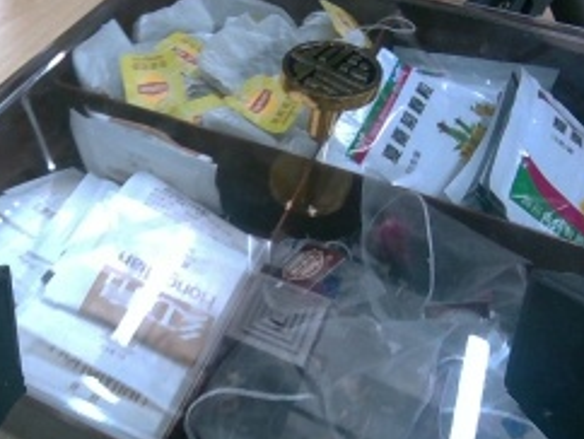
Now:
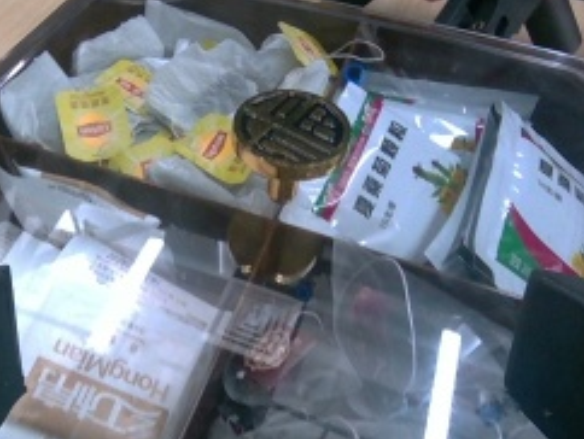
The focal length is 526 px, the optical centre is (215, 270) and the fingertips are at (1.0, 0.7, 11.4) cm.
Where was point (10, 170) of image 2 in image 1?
[83, 113]
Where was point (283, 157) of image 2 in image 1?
[323, 91]
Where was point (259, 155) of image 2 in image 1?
[302, 92]
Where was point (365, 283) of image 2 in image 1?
[391, 213]
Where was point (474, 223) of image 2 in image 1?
[490, 166]
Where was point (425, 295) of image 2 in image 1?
[444, 224]
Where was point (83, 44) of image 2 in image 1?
[144, 16]
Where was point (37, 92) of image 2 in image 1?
[105, 53]
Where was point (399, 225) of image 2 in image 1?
[423, 171]
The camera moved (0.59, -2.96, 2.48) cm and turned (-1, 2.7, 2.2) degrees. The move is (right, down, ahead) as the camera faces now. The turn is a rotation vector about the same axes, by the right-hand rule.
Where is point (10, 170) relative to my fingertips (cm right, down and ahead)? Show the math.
Same point in image 1: (83, 113)
Lens distortion: small
Without the rotation = (83, 113) rotated by (1, -2.7, -2.2) degrees = (49, 107)
Parallax in y = 107 - 170 = -63 px
Pixels from centre = 107 - 270 = -163 px
Depth = (focal length × move down - pixels from centre × move ahead) / parallax = (526 × (-2.96) - (-163) × 2.48) / (-63) = (-1556.96 - (-404.24)) / (-63) = -1152.72 / (-63) = 18.3 cm
Right of the camera = (x - centre x) × depth / focal length = (10 - 215) × 18.3 / 526 = -7.1 cm
Down from the camera = (y - centre y) × depth / focal length = (170 - 270) × 18.3 / 526 = -3.5 cm
From the fingertips = (right, down, depth) - fingertips = (-7.1, -3.5, 18.3) - (1.0, 0.7, 11.4) = (-8.1, -4.2, 6.9) cm
Between the fingers? no
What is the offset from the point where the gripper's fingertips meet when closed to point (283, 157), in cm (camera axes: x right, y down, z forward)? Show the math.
Same point in image 1: (323, 91)
Lens distortion: small
Without the rotation = (323, 91) rotated by (1, -2.7, -2.2) degrees = (291, 79)
Parallax in y = 79 - 157 = -78 px
Pixels from centre = 79 - 270 = -191 px
Depth = (focal length × move down - pixels from centre × move ahead) / parallax = (526 × (-2.96) - (-191) × 2.48) / (-78) = (-1556.96 - (-473.68)) / (-78) = -1083.28 / (-78) = 13.9 cm
Right of the camera = (x - centre x) × depth / focal length = (283 - 215) × 13.9 / 526 = 1.8 cm
Down from the camera = (y - centre y) × depth / focal length = (157 - 270) × 13.9 / 526 = -3.0 cm
From the fingertips = (right, down, depth) - fingertips = (1.8, -3.0, 13.9) - (1.0, 0.7, 11.4) = (0.8, -3.7, 2.5) cm
Between the fingers? no
